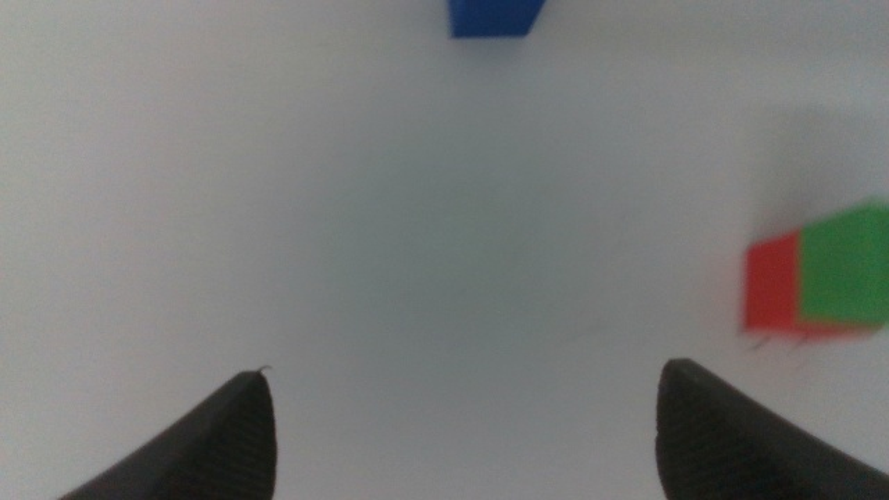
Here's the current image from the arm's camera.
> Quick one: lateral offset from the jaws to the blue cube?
3.2cm to the right
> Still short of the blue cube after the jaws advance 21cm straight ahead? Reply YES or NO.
YES
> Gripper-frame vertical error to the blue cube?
6.5cm up
